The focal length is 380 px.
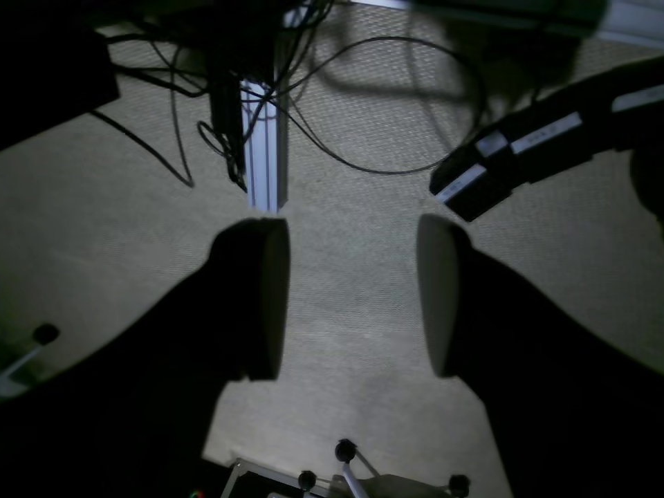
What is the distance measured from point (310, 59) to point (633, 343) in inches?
32.39

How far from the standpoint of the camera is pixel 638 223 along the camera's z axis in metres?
0.598

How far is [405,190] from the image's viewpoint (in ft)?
2.183

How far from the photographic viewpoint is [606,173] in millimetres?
569

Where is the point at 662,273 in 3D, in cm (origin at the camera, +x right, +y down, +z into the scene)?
(58.1, 4.3, 63.8)

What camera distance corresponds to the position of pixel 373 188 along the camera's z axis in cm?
67.9

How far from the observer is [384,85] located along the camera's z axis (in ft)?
1.901

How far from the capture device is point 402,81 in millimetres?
569

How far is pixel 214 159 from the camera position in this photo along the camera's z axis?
2.381ft

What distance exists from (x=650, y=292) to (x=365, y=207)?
544mm

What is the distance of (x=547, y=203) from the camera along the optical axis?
0.618 meters

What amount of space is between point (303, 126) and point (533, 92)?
14.15 inches

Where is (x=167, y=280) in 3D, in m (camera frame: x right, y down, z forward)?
(-0.414, 0.079, 0.970)

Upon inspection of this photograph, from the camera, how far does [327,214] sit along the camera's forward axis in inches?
28.91

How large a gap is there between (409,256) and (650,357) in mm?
547

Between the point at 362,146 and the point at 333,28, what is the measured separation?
18.1 cm

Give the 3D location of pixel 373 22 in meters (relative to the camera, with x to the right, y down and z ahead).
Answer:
(0.059, -0.322, 0.536)
